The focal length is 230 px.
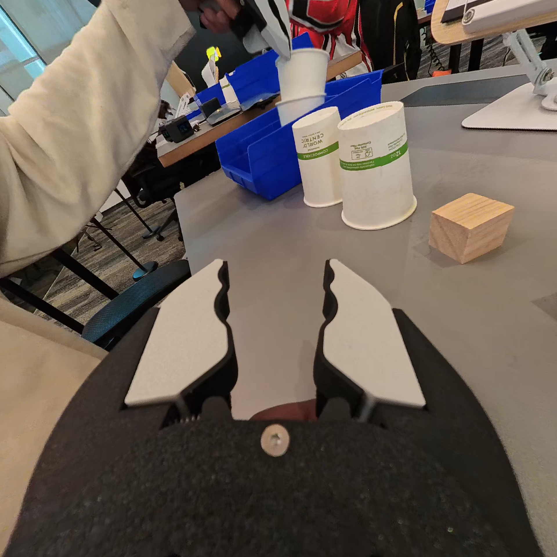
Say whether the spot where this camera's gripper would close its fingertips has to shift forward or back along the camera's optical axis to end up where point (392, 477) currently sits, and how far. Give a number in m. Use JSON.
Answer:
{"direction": "back", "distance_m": 0.099}

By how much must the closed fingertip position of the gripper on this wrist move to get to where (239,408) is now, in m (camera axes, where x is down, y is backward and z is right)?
(0.113, -0.044, -0.031)

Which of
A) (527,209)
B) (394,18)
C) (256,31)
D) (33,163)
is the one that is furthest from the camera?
(394,18)

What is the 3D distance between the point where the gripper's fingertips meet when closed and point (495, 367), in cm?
15.2

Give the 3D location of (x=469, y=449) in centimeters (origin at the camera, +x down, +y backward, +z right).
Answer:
(3.8, -5.2, 4.2)

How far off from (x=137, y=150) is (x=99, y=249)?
11.290 ft

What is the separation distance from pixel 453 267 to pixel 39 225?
484mm

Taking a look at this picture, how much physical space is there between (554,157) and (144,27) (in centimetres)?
52.1

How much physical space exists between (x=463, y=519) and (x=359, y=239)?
0.854ft

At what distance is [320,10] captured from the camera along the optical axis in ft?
2.465

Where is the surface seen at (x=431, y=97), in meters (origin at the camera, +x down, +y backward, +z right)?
(-0.400, -0.517, 0.338)

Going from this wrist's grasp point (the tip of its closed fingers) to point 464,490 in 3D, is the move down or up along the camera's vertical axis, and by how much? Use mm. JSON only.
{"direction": "down", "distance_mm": 51}

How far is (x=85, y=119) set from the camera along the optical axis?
0.327m

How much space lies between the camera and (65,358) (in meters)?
0.284

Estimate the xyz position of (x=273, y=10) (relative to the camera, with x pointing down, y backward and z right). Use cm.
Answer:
(-37.4, -32.6, -0.7)

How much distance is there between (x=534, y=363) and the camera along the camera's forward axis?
0.464ft

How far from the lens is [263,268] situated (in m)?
0.304

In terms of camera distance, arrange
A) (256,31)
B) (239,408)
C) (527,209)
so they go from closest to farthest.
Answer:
(239,408) < (527,209) < (256,31)

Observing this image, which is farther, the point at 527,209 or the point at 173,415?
the point at 527,209

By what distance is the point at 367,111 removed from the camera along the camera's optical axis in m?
0.246

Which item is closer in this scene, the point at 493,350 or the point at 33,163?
the point at 493,350

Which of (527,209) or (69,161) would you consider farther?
(69,161)

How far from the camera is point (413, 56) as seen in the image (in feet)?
4.018

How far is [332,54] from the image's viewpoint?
0.941m

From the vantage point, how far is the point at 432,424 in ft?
0.183

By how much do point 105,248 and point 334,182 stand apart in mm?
3546

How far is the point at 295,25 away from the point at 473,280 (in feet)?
3.464
